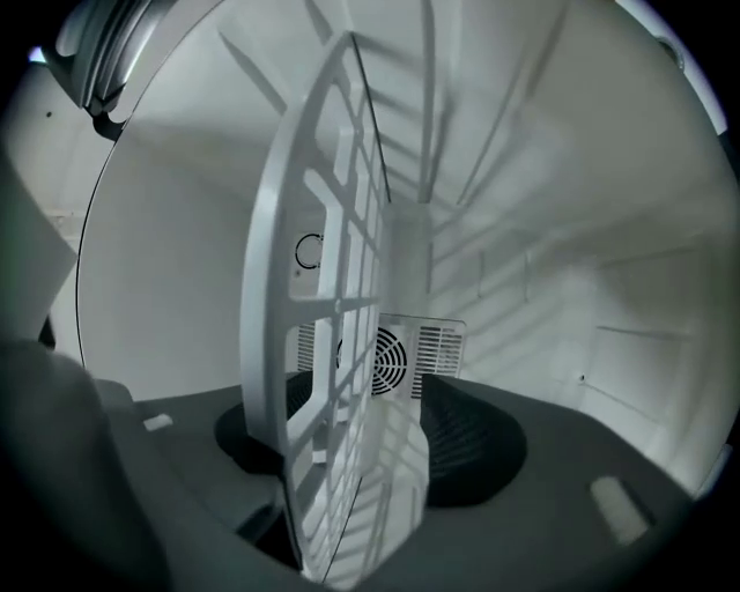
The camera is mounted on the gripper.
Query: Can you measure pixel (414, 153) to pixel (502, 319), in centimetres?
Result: Approximately 18.8 centimetres
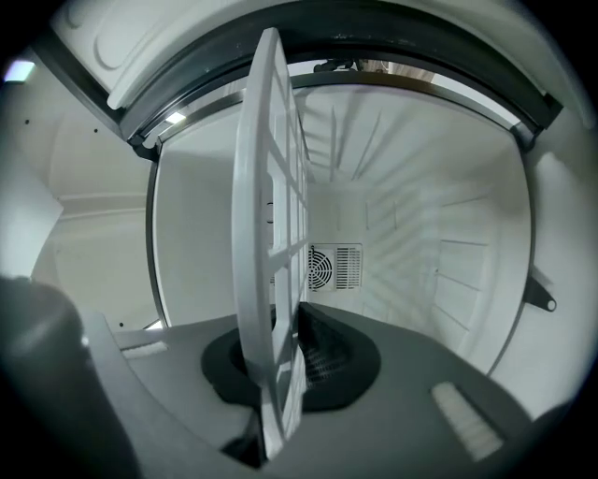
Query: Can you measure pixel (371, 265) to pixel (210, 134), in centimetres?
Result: Approximately 33.6 centimetres
